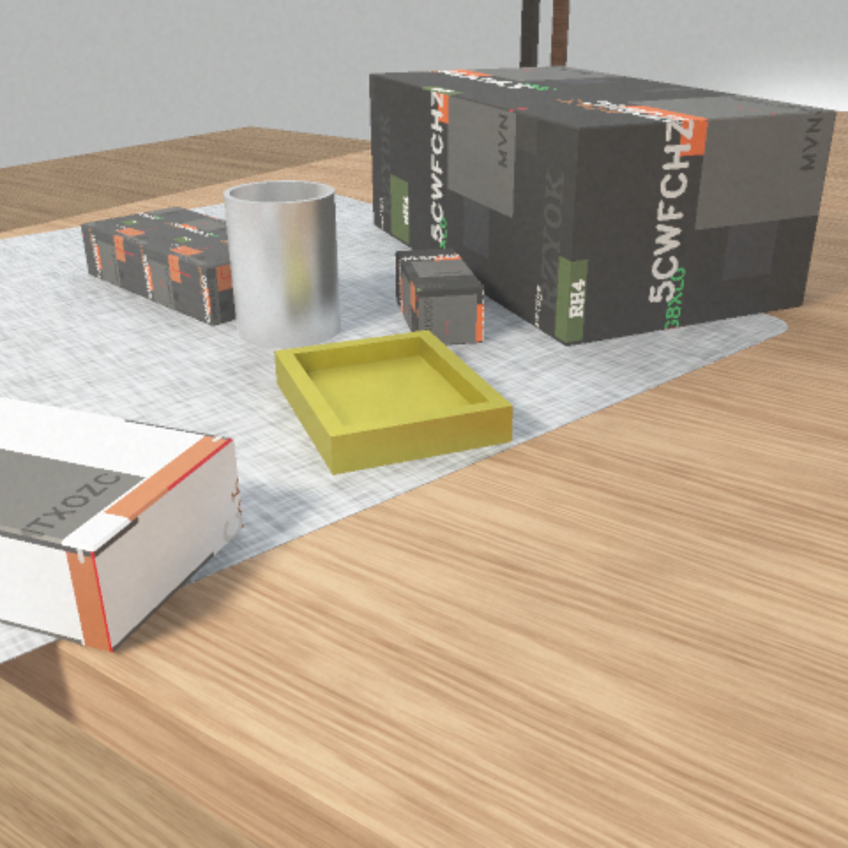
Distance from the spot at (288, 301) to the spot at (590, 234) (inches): 5
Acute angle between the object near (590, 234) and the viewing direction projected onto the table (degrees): 23
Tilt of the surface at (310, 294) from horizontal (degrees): 90
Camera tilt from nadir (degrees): 64
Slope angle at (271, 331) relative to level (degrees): 90
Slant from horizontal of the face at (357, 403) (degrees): 0
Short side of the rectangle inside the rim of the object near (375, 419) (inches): 2
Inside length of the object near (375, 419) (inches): 3
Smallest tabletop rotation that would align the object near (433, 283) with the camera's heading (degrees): 10
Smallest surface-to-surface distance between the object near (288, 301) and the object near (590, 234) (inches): 3
